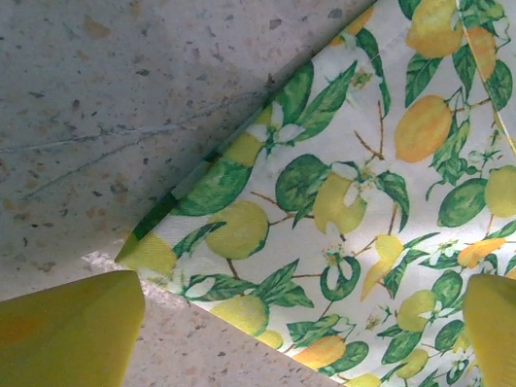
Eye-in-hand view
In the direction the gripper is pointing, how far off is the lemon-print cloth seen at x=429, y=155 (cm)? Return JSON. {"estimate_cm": 5.5}
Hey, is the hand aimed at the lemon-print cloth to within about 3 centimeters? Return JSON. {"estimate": false}
